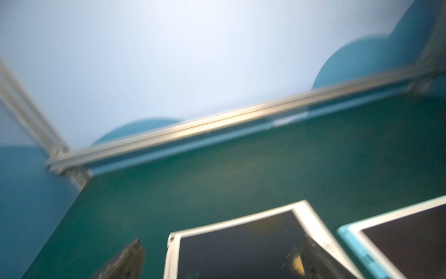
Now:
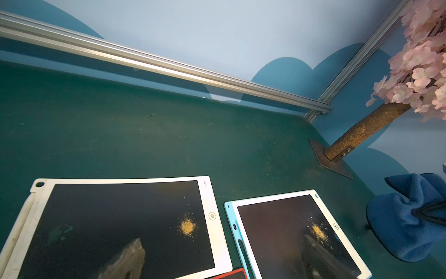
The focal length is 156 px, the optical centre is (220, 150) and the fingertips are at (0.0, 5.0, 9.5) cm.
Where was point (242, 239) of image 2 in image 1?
[390, 274]
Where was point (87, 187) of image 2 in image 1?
[201, 235]
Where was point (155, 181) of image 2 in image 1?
[252, 218]
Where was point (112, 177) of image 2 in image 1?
[216, 223]
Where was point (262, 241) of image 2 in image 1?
[425, 273]
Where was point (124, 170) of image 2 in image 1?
[223, 214]
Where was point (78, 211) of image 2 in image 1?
[199, 258]
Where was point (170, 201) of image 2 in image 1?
[272, 237]
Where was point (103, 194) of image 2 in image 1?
[213, 239]
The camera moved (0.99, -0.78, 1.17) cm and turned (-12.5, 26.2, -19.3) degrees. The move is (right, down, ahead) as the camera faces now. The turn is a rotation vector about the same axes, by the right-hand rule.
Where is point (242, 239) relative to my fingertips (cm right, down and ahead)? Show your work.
Match in image 1: (390, 274)
Lens distortion: small, but non-square pixels can throw off triangulation
Depth ≈ 26.0 cm
Right of the camera ≈ 3.7 cm
Down from the camera ≈ 13.7 cm
From the fingertips = (right, down, depth) − fingertips = (3.7, 13.7, 26.0) − (0.0, 5.0, 9.5) = (3.7, 8.7, 16.5) cm
Between the fingers? no
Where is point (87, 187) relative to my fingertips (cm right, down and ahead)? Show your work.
Match in image 1: (201, 235)
Lens distortion: small, but non-square pixels can throw off triangulation
Depth ≈ 22.1 cm
Right of the camera ≈ -18.9 cm
Down from the camera ≈ 4.7 cm
From the fingertips = (right, down, depth) − fingertips = (-18.9, 4.7, 22.1) − (0.0, 5.0, 9.5) = (-18.9, -0.3, 12.6) cm
Between the fingers? no
